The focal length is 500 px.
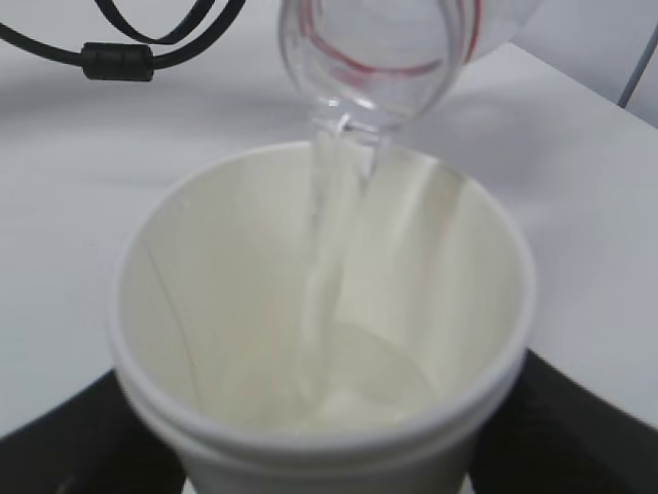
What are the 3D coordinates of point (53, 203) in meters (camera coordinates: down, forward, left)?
(-0.013, 0.262, 0.143)

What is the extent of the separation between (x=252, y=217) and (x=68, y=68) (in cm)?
33.2

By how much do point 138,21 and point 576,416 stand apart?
1.544 feet

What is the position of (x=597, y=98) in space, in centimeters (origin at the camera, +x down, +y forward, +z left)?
(-9.4, 36.6, -19.2)

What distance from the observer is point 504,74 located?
389 mm

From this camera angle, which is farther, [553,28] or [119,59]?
[553,28]

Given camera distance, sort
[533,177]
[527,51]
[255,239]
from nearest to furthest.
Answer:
[255,239], [533,177], [527,51]

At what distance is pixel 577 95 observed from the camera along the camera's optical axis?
0.368m

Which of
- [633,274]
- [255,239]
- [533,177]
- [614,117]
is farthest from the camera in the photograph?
[614,117]

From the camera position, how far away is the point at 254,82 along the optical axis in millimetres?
368

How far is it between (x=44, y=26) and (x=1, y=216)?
0.256 m

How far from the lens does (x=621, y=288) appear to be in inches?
9.08

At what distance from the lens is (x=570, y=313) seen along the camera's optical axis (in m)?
0.219

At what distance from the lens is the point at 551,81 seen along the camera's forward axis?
1.258 feet

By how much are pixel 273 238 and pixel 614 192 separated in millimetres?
237

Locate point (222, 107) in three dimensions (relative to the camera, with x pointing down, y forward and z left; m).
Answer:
(-0.081, 0.340, 0.073)

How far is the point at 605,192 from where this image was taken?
28.4 cm

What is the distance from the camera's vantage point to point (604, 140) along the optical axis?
1.064ft

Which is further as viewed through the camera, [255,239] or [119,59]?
[119,59]

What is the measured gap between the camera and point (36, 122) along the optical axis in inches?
12.53

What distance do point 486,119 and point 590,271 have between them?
0.455 feet

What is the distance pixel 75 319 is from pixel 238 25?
0.324 meters

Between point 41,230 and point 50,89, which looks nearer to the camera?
point 41,230
